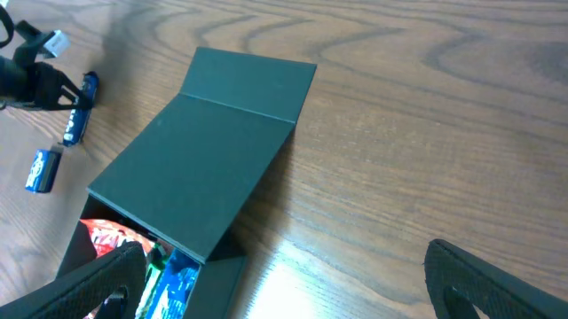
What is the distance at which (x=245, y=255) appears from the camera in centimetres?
33.4

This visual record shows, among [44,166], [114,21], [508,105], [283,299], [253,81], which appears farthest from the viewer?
[114,21]

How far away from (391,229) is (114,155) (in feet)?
1.415

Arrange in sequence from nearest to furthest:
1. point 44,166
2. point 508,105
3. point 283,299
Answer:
point 508,105, point 283,299, point 44,166

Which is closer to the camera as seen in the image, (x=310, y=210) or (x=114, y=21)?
(x=310, y=210)

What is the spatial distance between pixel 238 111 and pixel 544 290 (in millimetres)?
352

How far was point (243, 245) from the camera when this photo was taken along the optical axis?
1.125 feet

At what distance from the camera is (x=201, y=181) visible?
1.065 feet

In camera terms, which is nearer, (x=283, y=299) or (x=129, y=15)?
(x=283, y=299)

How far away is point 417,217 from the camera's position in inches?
10.85

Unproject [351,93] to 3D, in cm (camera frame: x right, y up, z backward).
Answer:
(7.9, 7.4, -32.8)

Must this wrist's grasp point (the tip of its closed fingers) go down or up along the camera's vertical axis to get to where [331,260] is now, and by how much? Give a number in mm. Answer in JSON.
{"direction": "down", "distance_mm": 72}

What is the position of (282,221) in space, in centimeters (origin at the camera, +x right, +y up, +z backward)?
(0.2, -7.3, -32.9)

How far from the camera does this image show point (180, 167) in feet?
1.130

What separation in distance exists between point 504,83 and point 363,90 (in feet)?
0.427

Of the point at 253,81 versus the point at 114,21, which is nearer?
the point at 253,81

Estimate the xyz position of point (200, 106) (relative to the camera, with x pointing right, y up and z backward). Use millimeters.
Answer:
(-114, 72, -405)

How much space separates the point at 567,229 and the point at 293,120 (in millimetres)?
268

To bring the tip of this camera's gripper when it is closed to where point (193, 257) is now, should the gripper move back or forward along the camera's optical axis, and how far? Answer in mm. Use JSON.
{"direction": "forward", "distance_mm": 175}

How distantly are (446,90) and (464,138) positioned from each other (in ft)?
0.171

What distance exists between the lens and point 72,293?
0.066 m

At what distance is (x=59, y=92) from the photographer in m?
0.442

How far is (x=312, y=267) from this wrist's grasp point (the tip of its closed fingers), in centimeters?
22.8

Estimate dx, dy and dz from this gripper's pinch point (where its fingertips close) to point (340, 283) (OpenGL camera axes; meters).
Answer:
(0.060, -0.093, -0.196)

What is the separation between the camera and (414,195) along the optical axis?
11.03 inches

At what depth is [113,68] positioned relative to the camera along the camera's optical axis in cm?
51.6

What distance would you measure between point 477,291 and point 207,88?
40.2 centimetres
